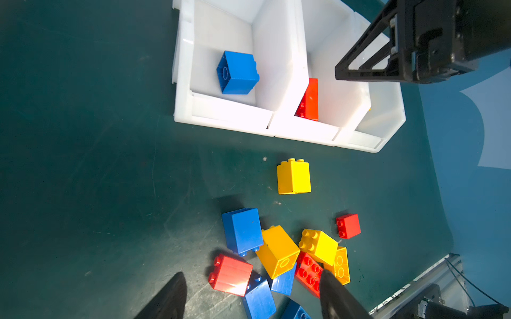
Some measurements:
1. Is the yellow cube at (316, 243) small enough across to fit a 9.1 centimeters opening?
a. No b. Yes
b
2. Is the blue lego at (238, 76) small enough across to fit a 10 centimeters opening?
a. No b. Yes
b
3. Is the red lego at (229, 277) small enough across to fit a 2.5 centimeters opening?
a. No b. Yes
a
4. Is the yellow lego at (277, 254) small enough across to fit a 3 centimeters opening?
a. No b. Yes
a
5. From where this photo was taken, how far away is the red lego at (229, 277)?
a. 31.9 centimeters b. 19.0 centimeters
b
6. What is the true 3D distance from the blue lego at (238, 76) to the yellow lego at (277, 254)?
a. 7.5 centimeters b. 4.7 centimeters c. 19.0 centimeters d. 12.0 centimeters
c
